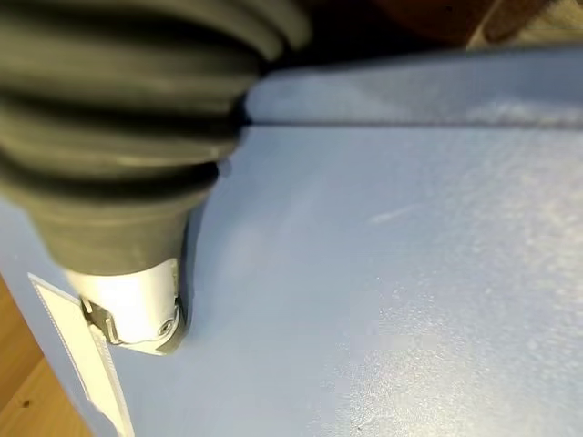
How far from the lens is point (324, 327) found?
94 millimetres

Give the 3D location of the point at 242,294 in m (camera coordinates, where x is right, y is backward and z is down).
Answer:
(-0.013, -0.109, 0.024)

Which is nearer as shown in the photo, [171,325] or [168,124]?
[168,124]

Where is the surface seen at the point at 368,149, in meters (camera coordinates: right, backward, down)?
(0.021, -0.065, -0.019)

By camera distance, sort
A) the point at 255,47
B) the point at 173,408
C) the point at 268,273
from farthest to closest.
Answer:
the point at 173,408, the point at 268,273, the point at 255,47

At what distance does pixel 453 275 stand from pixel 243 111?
0.07 metres

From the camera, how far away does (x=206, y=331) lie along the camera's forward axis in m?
0.13

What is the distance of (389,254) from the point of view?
7.3cm

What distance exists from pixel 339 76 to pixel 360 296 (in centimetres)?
5.7

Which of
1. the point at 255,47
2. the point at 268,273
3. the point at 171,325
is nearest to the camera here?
the point at 255,47

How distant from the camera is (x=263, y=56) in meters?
0.07

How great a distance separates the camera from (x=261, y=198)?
0.282 ft

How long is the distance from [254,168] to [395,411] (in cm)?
9.3

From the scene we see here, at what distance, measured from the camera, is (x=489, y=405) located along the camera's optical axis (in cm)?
7.8

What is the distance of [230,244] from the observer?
0.10 meters

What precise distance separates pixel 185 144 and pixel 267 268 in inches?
1.84

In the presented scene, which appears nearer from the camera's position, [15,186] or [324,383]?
[15,186]

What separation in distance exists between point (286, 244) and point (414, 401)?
0.06 metres

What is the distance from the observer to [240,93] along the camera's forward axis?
2.89 inches

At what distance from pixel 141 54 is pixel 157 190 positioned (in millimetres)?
34

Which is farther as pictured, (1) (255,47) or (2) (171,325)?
(2) (171,325)

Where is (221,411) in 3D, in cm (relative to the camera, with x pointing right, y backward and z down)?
(-3.0, -15.6, 9.8)

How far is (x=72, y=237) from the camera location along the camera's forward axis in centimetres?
8.9
